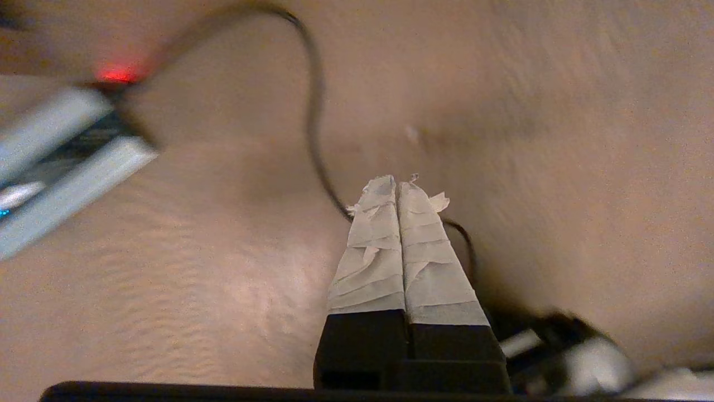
Between pixel [609, 244] and pixel [638, 340], what's closest to the camera? pixel [609, 244]
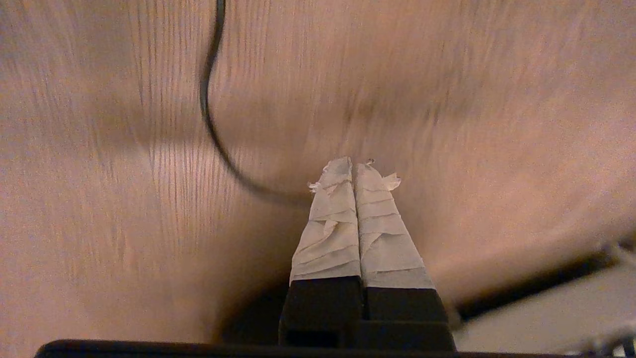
Between pixel [445, 61] and pixel [56, 199], what's closest to the camera? pixel [56, 199]
